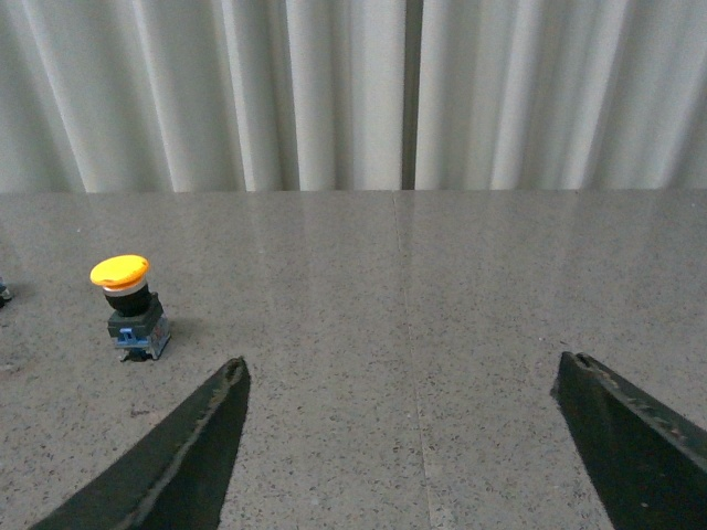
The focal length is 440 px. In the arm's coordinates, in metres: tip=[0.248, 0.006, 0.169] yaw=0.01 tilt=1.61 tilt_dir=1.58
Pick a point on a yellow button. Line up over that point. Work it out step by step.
Yellow button: pixel (122, 271)
Going straight down, the gripper lands: below the image
Offset right in the image: about -0.174 m
Offset up in the image: about 0.195 m
Image right, in the arm's axes = (cos(yaw), sin(yaw)) = (cos(0.01), sin(0.01)) = (1.000, 0.010)
Image up, in the arm's axes = (-sin(yaw), cos(yaw)) = (-0.010, 1.000)
Move = offset right * image right + offset up * image up = -0.174 * (1.000, 0.010) + 0.195 * (-0.010, 1.000) = (-0.176, 0.193) m
Goal = tip + move = (0.248, 0.006) + (-0.176, 0.193) = (0.072, 0.199) m
Distance to move = sqrt((-0.176)^2 + 0.193^2) = 0.261 m
Lined up before moving (within 0.02 m)? 0.261 >= 0.02, so no
